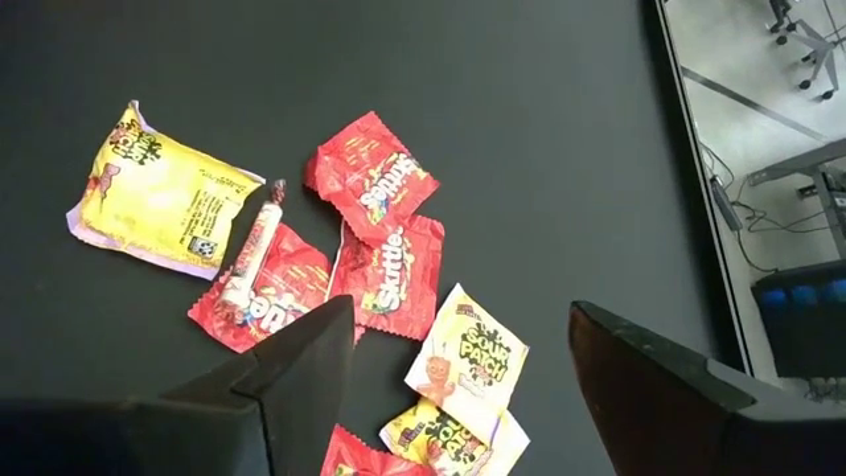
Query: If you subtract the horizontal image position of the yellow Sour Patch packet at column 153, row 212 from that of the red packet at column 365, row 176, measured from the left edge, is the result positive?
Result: yes
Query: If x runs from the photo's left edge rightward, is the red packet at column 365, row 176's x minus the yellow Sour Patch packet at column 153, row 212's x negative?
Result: no
